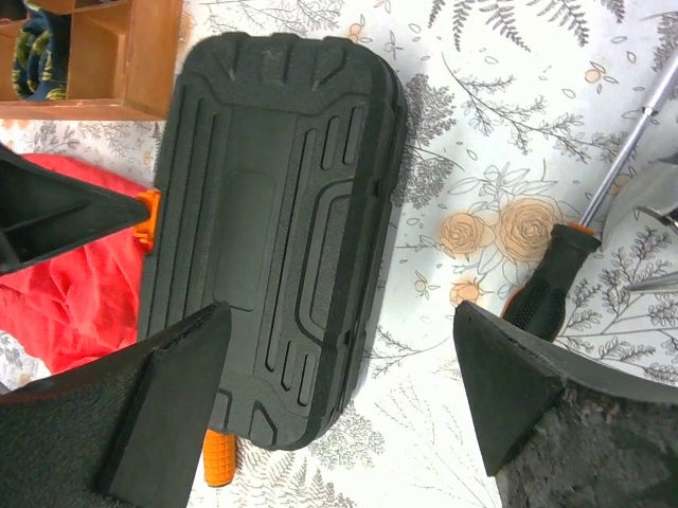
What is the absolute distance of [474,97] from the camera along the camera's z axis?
0.263 meters

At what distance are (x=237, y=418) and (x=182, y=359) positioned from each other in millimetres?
177

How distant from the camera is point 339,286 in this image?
0.233 m

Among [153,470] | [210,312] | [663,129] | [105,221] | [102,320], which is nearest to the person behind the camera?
[153,470]

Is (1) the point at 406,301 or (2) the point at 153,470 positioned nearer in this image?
(2) the point at 153,470

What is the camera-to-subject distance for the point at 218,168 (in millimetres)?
265

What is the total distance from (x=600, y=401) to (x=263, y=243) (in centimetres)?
21.4

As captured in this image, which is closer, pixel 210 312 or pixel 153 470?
pixel 153 470

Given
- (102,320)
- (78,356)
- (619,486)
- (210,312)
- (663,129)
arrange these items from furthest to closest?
(78,356) → (102,320) → (663,129) → (210,312) → (619,486)

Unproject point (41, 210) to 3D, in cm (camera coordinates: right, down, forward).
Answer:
(-18.3, -3.0, 25.0)

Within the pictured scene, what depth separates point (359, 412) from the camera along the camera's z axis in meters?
0.303

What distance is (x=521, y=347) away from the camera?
97mm

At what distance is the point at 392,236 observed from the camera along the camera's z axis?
11.40 inches

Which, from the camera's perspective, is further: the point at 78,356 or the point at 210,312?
the point at 78,356

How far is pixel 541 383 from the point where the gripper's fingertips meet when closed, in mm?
79

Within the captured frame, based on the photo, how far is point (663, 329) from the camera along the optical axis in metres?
0.218

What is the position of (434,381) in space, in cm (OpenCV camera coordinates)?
(6.1, 8.2, 27.6)

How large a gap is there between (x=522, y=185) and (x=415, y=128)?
0.080 metres

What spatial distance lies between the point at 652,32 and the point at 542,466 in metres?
0.247

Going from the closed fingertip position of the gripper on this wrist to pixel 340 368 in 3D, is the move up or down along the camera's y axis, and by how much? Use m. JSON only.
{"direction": "down", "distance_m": 0.046}

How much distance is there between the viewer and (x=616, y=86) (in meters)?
0.227

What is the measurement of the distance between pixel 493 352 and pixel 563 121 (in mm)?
190

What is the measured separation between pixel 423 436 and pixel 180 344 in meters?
0.223

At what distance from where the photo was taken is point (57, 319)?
1.479ft

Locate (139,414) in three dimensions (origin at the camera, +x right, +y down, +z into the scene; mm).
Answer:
(-41, 32, 83)

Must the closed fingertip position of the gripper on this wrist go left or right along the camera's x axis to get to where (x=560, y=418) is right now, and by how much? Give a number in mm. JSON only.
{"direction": "right", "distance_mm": 41}

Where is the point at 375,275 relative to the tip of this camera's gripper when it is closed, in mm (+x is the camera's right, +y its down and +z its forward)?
(21, -8, 110)
